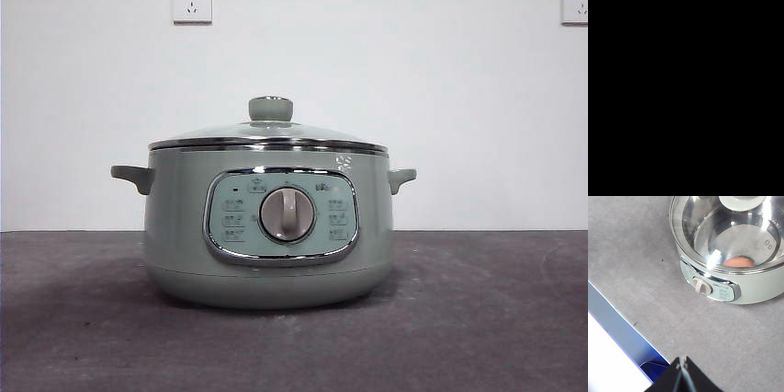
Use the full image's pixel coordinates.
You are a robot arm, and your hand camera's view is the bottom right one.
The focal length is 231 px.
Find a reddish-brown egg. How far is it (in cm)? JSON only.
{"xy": [739, 262], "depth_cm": 44.9}
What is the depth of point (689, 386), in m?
0.100
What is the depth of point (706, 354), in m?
0.444
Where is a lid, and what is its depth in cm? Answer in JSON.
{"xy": [781, 226], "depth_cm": 44.3}
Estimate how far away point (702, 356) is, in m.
0.444
